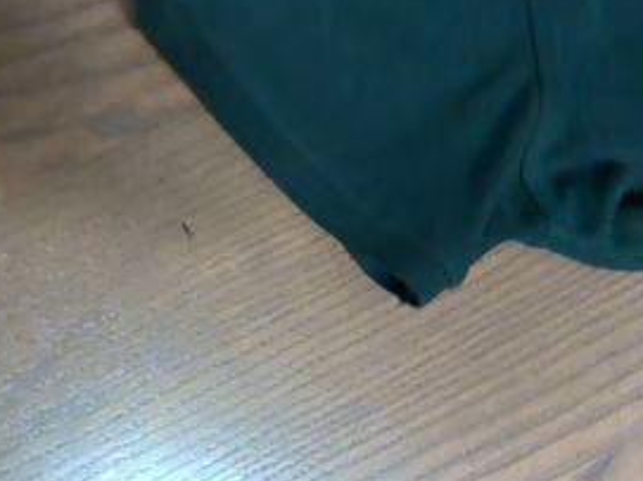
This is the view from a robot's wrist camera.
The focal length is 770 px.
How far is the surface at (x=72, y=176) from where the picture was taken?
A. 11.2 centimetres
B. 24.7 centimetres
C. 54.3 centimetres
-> B
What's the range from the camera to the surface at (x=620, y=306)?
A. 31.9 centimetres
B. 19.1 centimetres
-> A
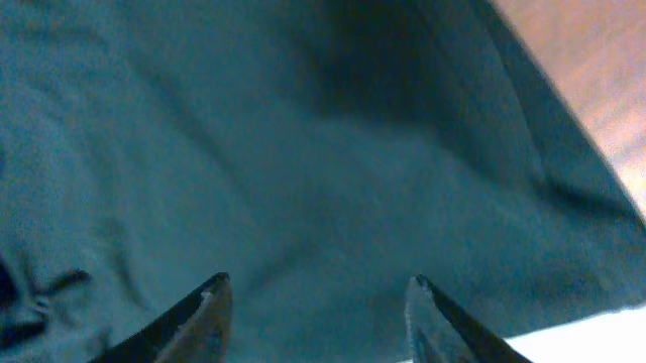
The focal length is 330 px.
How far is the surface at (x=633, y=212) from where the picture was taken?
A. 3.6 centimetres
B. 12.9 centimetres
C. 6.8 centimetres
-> B
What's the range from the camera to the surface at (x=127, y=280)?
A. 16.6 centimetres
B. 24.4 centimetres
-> B
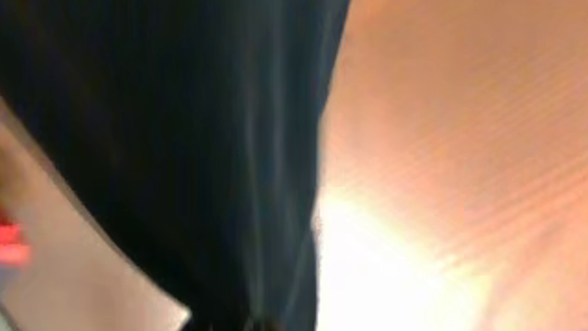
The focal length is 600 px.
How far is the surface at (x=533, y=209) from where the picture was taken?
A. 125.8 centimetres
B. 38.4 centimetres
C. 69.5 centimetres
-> B
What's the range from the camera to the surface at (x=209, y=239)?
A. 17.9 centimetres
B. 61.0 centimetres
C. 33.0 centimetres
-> C
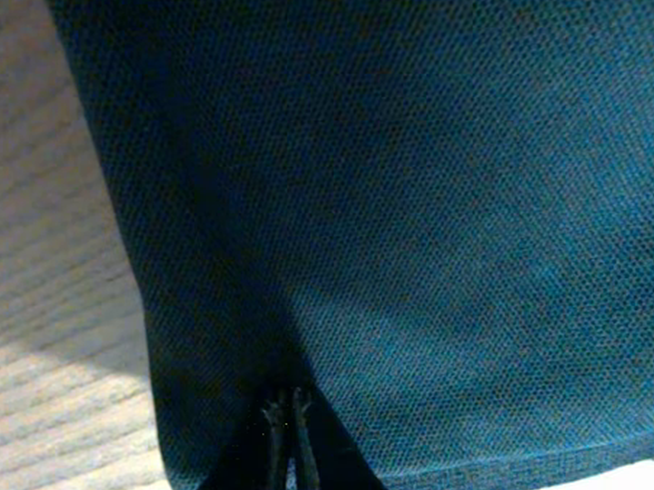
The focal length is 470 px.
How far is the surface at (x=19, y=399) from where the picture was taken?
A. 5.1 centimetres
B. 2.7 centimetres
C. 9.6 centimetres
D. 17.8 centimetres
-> C
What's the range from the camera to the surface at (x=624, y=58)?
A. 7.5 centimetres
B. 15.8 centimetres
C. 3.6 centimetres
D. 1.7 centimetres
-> A
